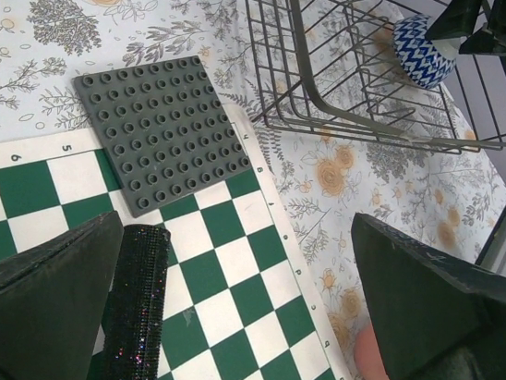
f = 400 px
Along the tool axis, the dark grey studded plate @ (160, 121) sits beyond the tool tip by 18.0 centimetres.
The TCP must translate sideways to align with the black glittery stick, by 7.0 centimetres to the left.
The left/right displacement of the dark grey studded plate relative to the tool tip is 6.8 centimetres to the left.
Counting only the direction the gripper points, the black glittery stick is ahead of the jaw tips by 2.6 centimetres.
